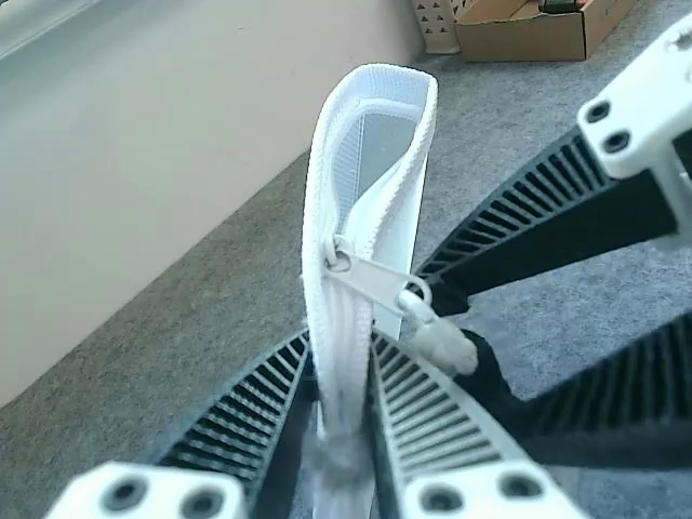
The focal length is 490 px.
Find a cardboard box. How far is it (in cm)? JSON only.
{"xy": [495, 29], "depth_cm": 63.3}
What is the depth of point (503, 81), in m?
0.60
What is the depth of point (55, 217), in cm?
51.0
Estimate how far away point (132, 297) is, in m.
0.59
